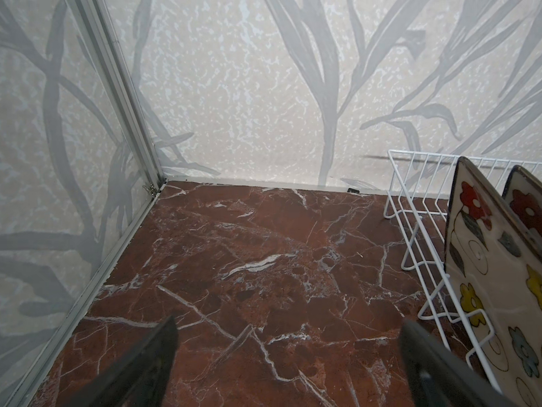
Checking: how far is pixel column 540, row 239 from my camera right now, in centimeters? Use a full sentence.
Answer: Relative to the camera, pixel column 540, row 239 sits at a depth of 18.6 centimeters.
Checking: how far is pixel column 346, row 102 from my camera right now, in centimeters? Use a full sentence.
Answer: Relative to the camera, pixel column 346, row 102 sits at a depth of 42.7 centimeters.
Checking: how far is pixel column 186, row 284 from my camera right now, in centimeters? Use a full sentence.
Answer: Relative to the camera, pixel column 186, row 284 sits at a depth of 35.1 centimeters.
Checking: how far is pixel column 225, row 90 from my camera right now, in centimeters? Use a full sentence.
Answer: Relative to the camera, pixel column 225, row 90 sits at a depth of 43.2 centimeters.
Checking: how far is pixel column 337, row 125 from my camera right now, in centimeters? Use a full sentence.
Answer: Relative to the camera, pixel column 337, row 125 sits at a depth of 45.4 centimeters.
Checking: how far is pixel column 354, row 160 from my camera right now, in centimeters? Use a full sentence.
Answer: Relative to the camera, pixel column 354, row 160 sits at a depth of 50.1 centimeters.
